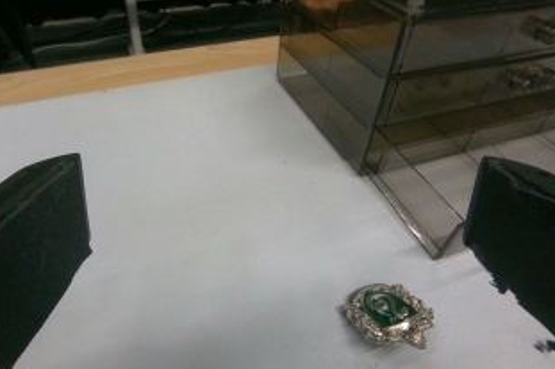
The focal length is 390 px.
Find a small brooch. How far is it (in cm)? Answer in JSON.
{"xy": [389, 316], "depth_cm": 17.0}
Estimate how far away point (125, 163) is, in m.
0.257
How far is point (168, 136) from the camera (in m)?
0.280
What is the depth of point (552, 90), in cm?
27.6
